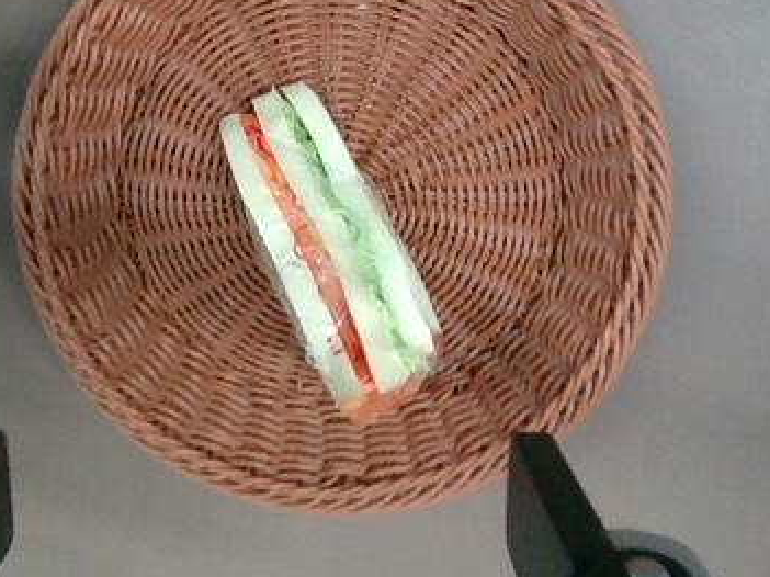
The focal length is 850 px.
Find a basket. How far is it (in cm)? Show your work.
Location: (542, 29)
Opposite edges: (70, 367), (612, 17)
Apparent span = sqrt((612 - 70)**2 + (367 - 17)**2) = 645 px
Physical span ~ 28.8 cm
Depth = focal length * physical span / apparent span = 850 * 28.8 / 645 = 38.0 cm
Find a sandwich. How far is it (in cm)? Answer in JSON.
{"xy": [336, 255], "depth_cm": 34.0}
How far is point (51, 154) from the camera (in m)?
0.39
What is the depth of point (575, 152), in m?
0.40
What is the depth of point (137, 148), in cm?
42.1
